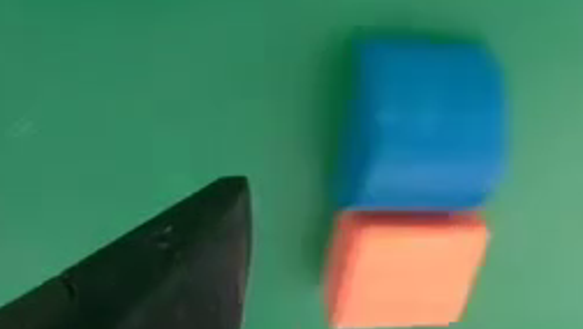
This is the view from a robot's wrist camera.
From the viewpoint of this photo, the small blue block is 15.9 cm away.
The small blue block is approximately 3.4 cm in width.
